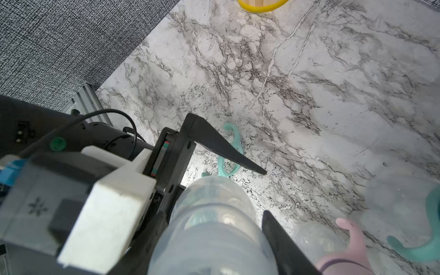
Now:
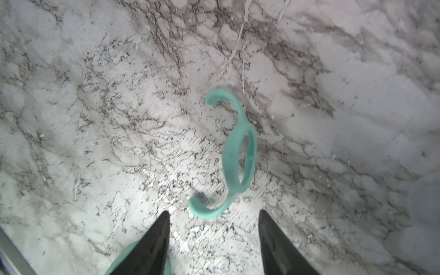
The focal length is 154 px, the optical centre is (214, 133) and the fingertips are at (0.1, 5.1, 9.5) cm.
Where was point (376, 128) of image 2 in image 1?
[349, 144]
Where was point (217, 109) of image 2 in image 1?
[247, 125]
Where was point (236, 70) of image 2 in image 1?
[260, 103]
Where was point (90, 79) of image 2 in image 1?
[183, 105]
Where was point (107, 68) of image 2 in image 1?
[192, 100]
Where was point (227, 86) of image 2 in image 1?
[254, 112]
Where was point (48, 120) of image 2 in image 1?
[162, 124]
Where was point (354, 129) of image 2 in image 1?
[333, 143]
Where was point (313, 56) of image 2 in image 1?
[309, 97]
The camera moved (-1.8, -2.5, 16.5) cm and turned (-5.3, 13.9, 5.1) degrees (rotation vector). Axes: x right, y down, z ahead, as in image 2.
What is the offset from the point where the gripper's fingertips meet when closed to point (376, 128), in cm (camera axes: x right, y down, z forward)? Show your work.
Match in image 1: (349, 144)
Lens distortion: small
With the camera's turn undone = (349, 144) rotated by (5.3, -13.9, -5.1) degrees = (294, 120)
Parallax in x = 294 - 376 = -82 px
Pixels from centre = 294 - 214 = 80 px
Depth = (focal length * move right - pixels from centre * move ahead) / parallax = (154 * (-1.8) - 80 * 16.5) / (-82) = (-277.2 - 1320) / (-82) = -1597.2 / (-82) = 19.5 cm
Right of the camera ~ 20.6 cm
Down from the camera ~ -0.5 cm
From the fingertips = (right, down, depth) - fingertips = (20.6, -0.5, 19.5) - (0.1, 5.1, 9.5) = (20.5, -5.6, 10.0) cm
Between the fingers? no
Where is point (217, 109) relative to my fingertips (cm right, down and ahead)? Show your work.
Match in image 1: (247, 125)
Lens distortion: small
With the camera's turn undone = (247, 125) rotated by (5.3, -13.9, -5.1) degrees = (208, 110)
Parallax in x = 208 - 217 = -9 px, too small to triangulate
Depth ~ 20.1 cm
Right of the camera = (x - centre x) * depth / focal length = (217 - 214) * 20.1 / 154 = 0.4 cm
Down from the camera = (y - centre y) * depth / focal length = (109 - 133) * 20.1 / 154 = -3.1 cm
From the fingertips = (right, down, depth) - fingertips = (0.4, -3.1, 20.1) - (0.1, 5.1, 9.5) = (0.3, -8.2, 10.6) cm
Between the fingers? no
